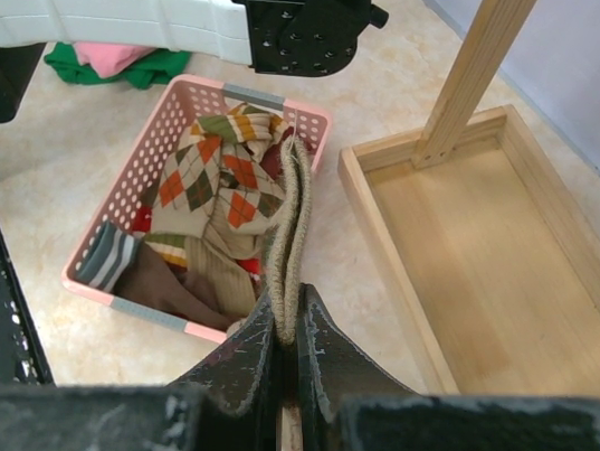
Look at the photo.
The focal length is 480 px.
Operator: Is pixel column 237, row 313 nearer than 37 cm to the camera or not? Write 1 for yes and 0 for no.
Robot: 0
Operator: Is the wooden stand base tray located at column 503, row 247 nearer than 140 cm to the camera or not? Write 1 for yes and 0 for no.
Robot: 1
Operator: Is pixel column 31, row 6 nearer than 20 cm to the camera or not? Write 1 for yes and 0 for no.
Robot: 0
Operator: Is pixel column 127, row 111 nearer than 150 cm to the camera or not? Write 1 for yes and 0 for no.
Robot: 1
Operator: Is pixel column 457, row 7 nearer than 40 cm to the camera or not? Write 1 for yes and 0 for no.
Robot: 0
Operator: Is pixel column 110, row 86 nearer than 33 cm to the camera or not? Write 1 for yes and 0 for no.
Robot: 0
